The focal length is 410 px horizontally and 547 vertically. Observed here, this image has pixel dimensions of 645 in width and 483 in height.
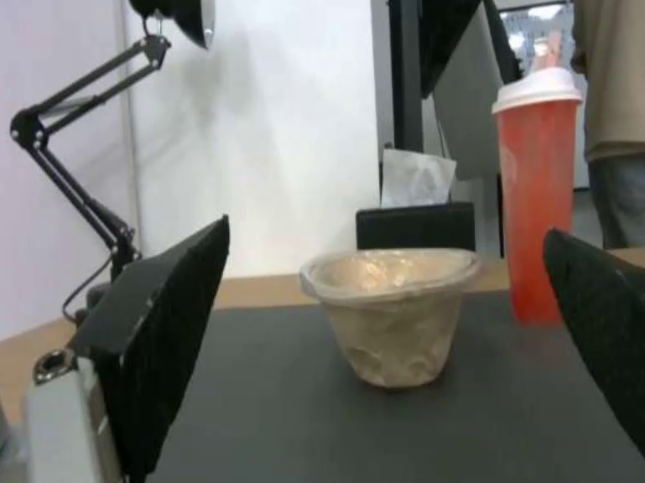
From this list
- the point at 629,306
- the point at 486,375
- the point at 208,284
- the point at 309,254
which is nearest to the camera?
the point at 629,306

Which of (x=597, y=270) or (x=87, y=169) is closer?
(x=597, y=270)

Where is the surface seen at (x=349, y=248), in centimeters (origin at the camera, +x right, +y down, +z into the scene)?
(5.8, 1.1, 87.0)

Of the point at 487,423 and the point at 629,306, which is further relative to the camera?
the point at 487,423

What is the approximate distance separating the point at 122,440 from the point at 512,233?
1.365 ft

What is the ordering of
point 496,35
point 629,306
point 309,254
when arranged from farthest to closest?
point 496,35, point 309,254, point 629,306

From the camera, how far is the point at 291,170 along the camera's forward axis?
0.88 metres

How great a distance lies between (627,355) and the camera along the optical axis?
0.08m

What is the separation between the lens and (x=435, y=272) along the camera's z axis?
385mm

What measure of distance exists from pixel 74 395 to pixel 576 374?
0.33m

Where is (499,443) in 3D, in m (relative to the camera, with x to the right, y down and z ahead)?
(0.105, 0.090, 0.235)

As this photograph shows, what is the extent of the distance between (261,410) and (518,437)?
0.18m

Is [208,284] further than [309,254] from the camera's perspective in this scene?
No

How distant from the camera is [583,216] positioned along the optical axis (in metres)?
2.50

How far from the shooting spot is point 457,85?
1.89 meters

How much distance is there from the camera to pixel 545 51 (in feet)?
1.28

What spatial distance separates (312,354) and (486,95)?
64.11 inches

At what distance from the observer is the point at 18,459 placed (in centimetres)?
7.2

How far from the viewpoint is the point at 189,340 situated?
0.350 feet

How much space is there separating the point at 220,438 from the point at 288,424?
0.04 m

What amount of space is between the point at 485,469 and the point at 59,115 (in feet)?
2.69

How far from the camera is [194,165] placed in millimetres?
911

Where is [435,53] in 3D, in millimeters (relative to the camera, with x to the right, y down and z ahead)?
(300, -374, 1059)
